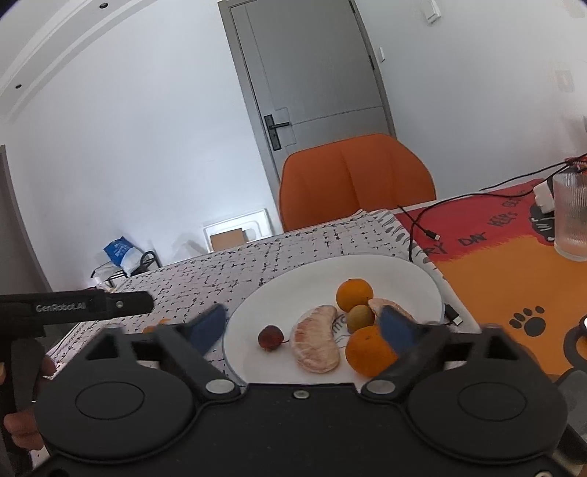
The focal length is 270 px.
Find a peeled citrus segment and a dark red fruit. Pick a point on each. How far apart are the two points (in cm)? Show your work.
Peeled citrus segment: at (317, 345), depth ≈ 22.9 cm
Dark red fruit: at (270, 337), depth ≈ 24.9 cm
Difference across the image ≈ 4.4 cm
Depth difference = 24.9 − 22.9 = 2.0 cm
Total distance = √(difference across the image² + depth difference²) = √(4.4² + 2.0²) = 4.8 cm
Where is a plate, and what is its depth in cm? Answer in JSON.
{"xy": [410, 272], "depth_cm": 26.3}
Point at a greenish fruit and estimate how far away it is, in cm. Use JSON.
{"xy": [361, 317], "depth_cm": 23.9}
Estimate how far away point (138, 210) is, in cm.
178.5
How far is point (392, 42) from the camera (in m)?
1.12
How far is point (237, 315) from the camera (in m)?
0.28
